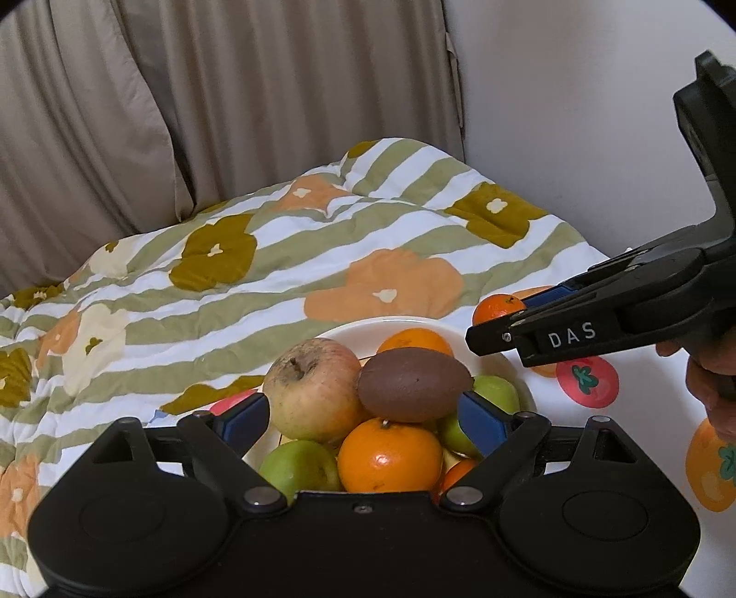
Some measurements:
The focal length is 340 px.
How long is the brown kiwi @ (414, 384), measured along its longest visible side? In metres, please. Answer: 0.064
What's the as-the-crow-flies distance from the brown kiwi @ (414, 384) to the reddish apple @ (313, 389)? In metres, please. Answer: 0.063
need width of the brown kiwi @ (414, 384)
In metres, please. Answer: 0.044
